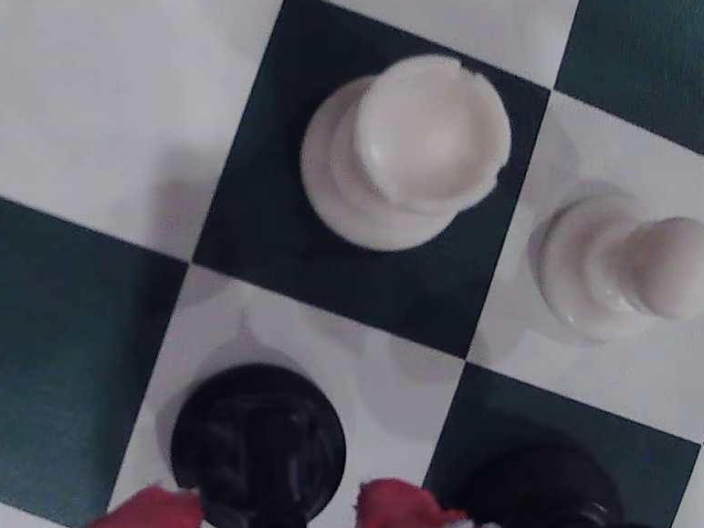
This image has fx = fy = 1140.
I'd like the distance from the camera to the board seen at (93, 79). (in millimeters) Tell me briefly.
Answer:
I'd say 141 mm.
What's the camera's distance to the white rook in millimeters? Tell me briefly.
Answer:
The white rook sits about 113 mm away.
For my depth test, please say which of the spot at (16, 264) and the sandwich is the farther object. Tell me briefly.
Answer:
I can't spot any sandwich.
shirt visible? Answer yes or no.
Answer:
No.
